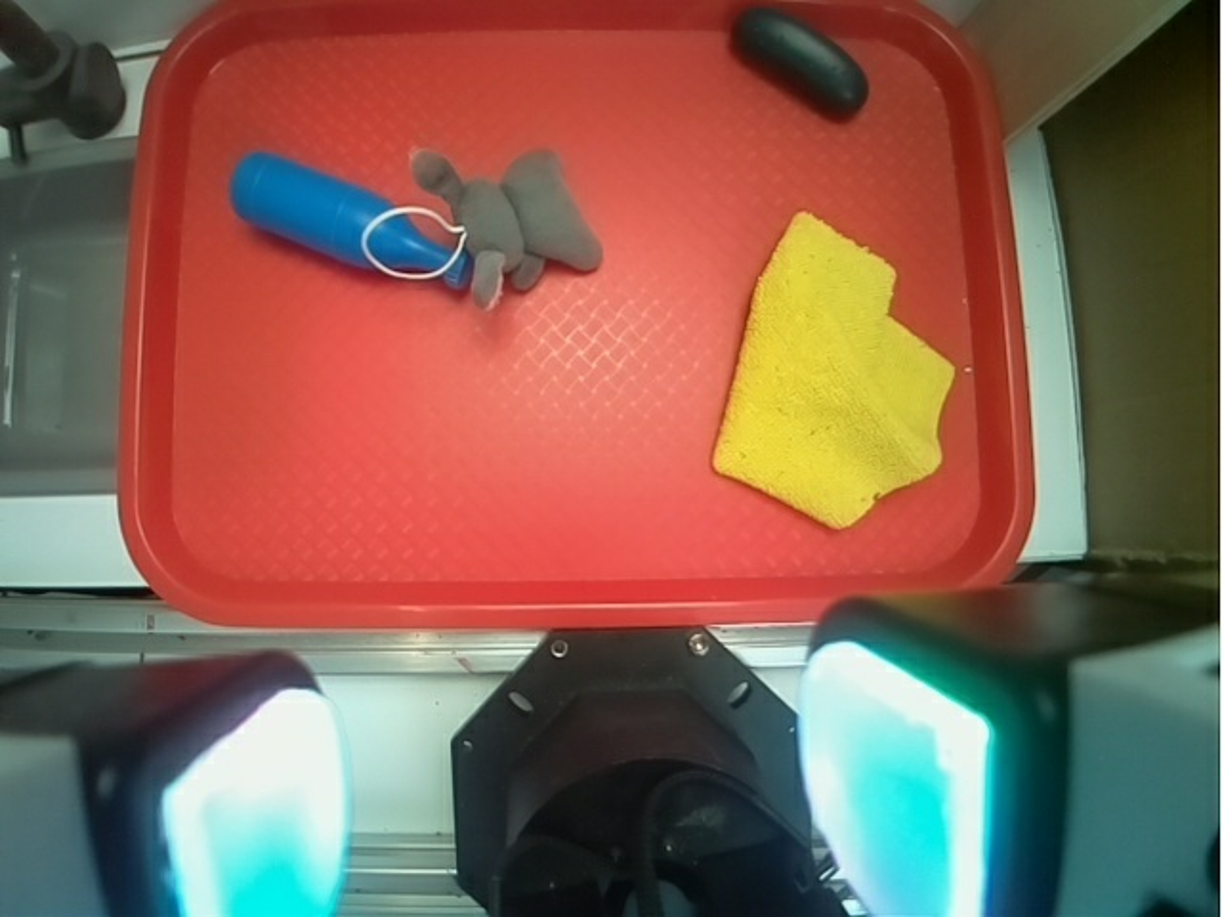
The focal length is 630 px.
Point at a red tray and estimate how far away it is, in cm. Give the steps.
Position in the image: (575, 554)
Opposite edges: (126, 314), (1020, 314)
Apparent size = 1020 - 126 = 894 px
Real size ~ 40.7 cm
Distance = focal length * real size / apparent size = 630 * 40.7 / 894 = 28.7 cm
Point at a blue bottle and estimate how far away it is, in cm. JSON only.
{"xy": [327, 214], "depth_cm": 25.7}
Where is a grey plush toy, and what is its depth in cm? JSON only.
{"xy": [518, 218], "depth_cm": 25.9}
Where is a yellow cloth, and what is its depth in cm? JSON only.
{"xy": [831, 373], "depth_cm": 27.0}
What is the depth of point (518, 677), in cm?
26.7
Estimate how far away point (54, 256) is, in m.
0.296
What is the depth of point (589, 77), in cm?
29.3
